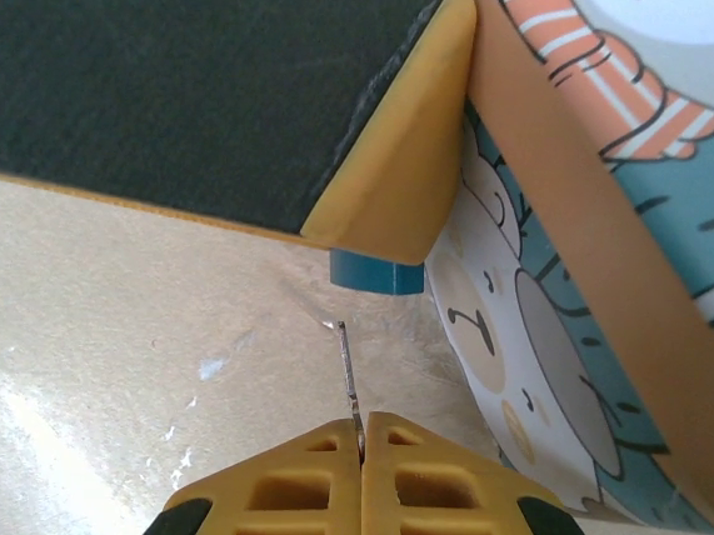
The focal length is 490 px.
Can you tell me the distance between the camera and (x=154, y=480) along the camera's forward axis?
0.420 ft

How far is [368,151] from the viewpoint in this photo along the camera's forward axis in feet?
0.17

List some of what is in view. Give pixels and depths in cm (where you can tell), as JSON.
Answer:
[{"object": "thin dark key", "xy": [349, 374], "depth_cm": 13.4}, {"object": "tin", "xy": [614, 218]}, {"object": "small blue padlock", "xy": [374, 273], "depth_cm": 8.3}]

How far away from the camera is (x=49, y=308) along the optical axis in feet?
0.47

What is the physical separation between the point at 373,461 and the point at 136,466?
0.09 meters

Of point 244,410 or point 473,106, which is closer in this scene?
point 473,106

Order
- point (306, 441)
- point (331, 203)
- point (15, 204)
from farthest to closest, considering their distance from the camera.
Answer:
point (15, 204) > point (306, 441) > point (331, 203)

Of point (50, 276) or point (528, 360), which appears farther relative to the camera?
point (50, 276)

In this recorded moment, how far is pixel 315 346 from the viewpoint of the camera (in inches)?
5.41

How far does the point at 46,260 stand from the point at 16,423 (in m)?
0.05

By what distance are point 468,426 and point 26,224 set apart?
14.3 cm

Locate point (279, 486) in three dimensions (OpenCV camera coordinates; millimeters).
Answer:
(-12, 33, 73)

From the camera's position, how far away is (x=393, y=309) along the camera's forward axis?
0.14 meters

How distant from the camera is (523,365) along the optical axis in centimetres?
8.4

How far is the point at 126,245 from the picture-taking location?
147 millimetres

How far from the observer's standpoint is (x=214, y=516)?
0.06 m

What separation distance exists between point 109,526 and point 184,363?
0.04 meters

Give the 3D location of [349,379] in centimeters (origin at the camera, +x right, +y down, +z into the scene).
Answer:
(-0.2, 3.0, 13.3)
